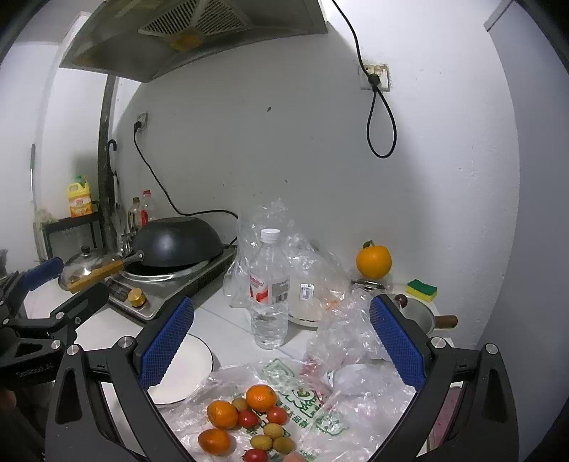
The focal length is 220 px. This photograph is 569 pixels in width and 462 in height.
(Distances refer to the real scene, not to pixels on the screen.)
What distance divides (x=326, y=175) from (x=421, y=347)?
0.59 m

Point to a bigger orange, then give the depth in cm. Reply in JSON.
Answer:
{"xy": [373, 261], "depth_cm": 50.9}

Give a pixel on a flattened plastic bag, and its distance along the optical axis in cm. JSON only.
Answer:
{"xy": [313, 402], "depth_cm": 25.3}

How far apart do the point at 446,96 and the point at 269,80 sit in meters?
0.57

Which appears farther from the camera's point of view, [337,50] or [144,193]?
[144,193]

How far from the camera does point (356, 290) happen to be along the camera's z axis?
316 millimetres

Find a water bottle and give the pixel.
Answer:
(268,291)

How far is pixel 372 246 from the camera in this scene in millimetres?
535

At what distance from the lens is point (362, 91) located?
20.22 inches

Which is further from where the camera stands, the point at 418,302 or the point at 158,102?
the point at 158,102

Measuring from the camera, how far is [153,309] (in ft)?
1.20

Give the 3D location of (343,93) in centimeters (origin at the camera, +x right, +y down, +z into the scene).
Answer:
(18.5, -40.9, 53.4)

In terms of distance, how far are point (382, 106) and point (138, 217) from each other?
37.73 inches

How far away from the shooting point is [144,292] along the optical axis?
0.41m

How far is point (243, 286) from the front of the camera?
1.439ft

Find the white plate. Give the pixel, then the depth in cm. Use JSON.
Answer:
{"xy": [188, 373], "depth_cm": 28.8}

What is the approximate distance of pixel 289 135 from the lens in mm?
618

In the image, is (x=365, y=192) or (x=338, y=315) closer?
(x=338, y=315)

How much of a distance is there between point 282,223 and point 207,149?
0.44 metres

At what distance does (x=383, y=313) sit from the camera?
94 millimetres

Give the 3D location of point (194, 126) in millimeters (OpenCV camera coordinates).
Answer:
(-330, -402, 716)
